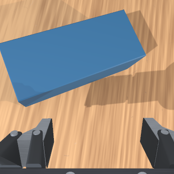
farther target (the surface at <127, 119>, the surface at <105, 40>):
the surface at <127, 119>
farther target (the block located at <70, 56>, the surface at <170, 74>):
the surface at <170, 74>
farther target (the surface at <11, 5>, the surface at <74, 32>):
the surface at <11, 5>
distance the surface at <74, 32> to the block located at <70, 56>:
0.03 m
